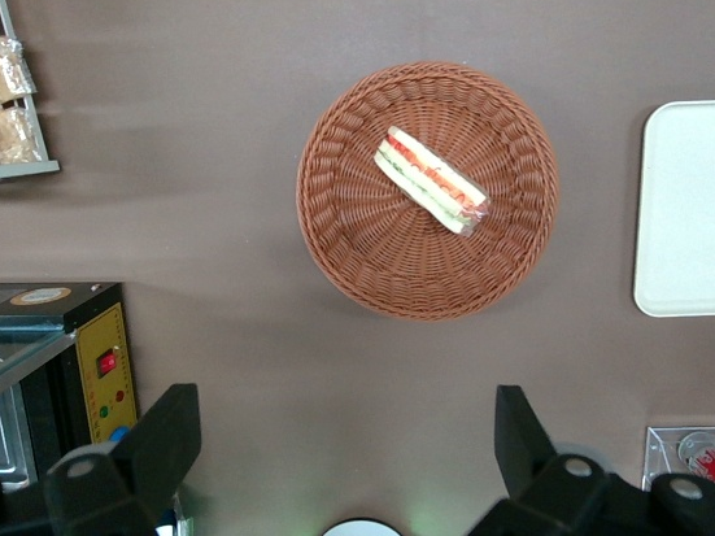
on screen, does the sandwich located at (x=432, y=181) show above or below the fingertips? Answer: above
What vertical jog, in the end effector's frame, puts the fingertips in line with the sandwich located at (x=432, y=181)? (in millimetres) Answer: 44 up
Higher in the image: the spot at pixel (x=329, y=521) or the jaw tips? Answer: the jaw tips
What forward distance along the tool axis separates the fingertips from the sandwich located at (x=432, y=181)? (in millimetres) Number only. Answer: 368
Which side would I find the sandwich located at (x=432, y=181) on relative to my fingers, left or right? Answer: right
